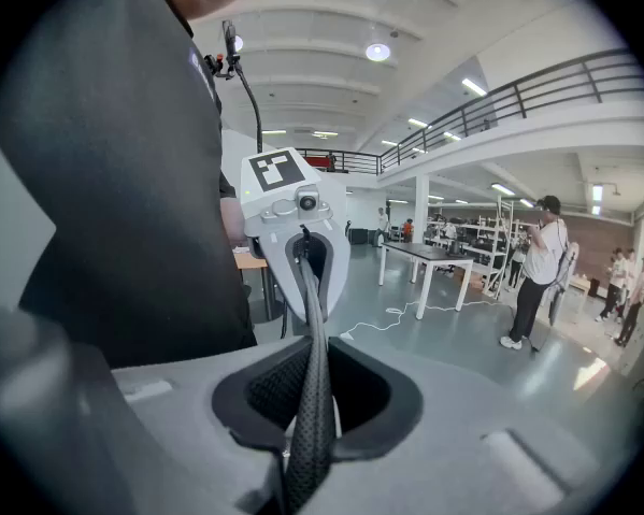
- the depth at the spot at (438, 281)?
- approximately 9 feet
- Depth reading at the spot at (454, 297)?
- approximately 7 feet
- Give the depth of the spot at (432, 220) relative to the camera.
- approximately 10 feet
- Give me the depth of the spot at (259, 309).
- approximately 6 feet
- Which one is more in the foreground, the spot at (254, 148) or the spot at (439, 355)?
- the spot at (439, 355)
